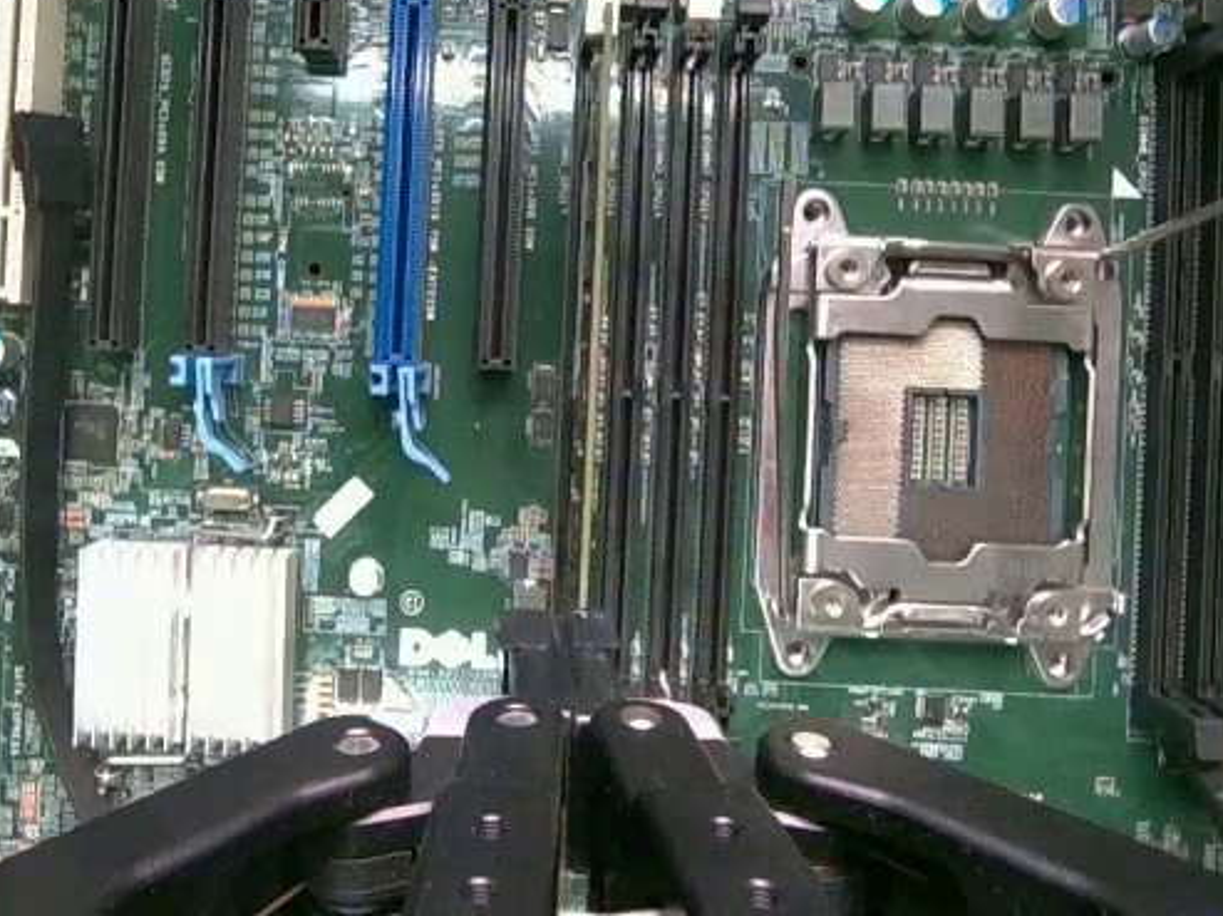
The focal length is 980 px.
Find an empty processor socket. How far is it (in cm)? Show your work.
Pixel: (948, 435)
Edge pixels: (936, 638), (953, 244)
Size in pixels = √((953 − 936)² + (638 − 244)²) = 394 px
Real size ≈ 8.3 cm
Depth = focal length × real size ÷ size in pixels = 980 × 8.3 ÷ 394 = 20.6 cm
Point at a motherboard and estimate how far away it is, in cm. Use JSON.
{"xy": [293, 445], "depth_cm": 21.1}
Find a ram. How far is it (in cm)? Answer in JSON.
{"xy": [586, 343], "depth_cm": 20.9}
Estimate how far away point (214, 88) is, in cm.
20.8
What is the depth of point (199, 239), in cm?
20.5
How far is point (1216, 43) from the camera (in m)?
0.19
